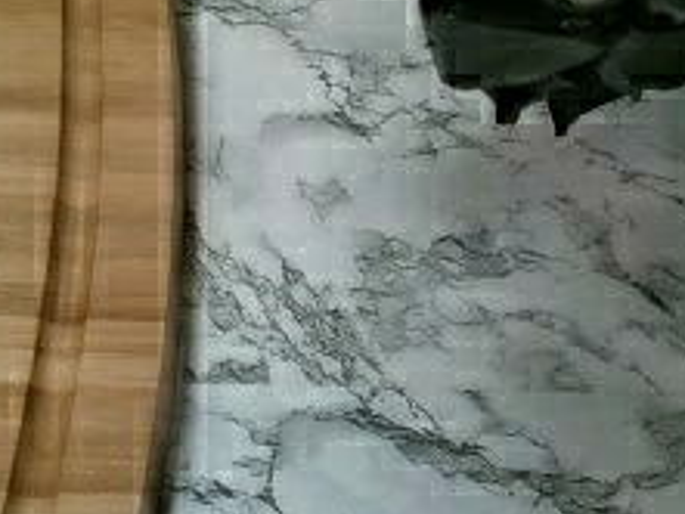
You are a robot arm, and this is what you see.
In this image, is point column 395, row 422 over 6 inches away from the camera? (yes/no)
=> Yes
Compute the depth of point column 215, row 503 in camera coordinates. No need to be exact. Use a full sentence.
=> Along the camera's viewing axis, point column 215, row 503 is 8 inches out.
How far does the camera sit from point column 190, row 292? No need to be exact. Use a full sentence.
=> The picture puts point column 190, row 292 at a depth of 9 inches.
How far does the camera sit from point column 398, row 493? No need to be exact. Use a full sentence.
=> The distance from the camera to point column 398, row 493 is 8 inches.
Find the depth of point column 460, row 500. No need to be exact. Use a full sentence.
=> The camera is separated from point column 460, row 500 by 8 inches.
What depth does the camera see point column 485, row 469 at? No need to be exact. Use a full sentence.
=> From the viewpoint of this photo, point column 485, row 469 is 8 inches away.
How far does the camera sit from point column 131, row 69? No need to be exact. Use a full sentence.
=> Point column 131, row 69 sits 9 inches from the camera.
